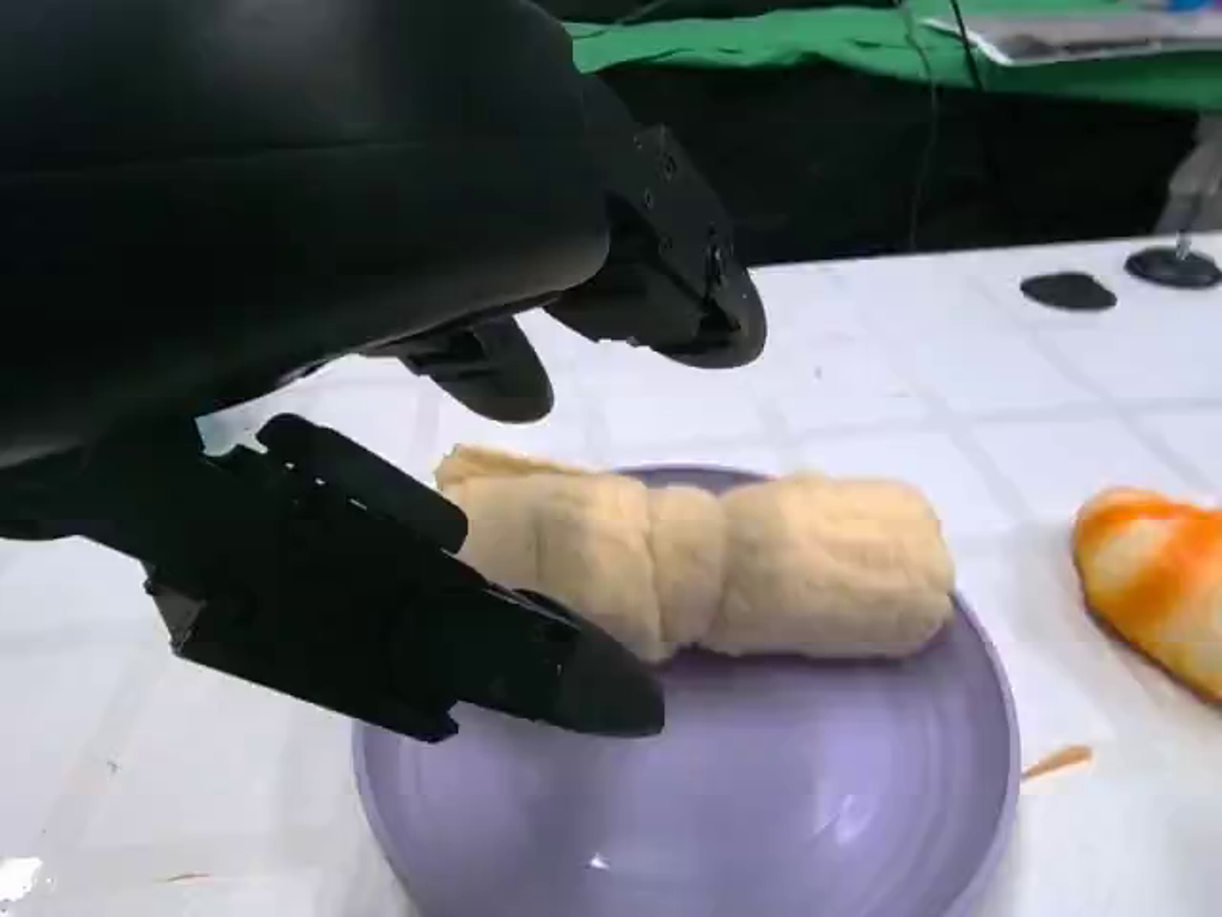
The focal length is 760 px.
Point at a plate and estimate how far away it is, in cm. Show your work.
Location: (804, 788)
Edge pixels: (391, 866), (1016, 748)
Apparent span = sqrt((1016 - 391)^2 + (866 - 748)^2) = 636 px
Actual span: about 17.3 cm
Depth = focal length * actual span / apparent span = 760 * 17.3 / 636 = 20.7 cm
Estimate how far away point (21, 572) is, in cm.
32.5
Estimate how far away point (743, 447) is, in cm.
37.4
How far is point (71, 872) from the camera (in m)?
0.218
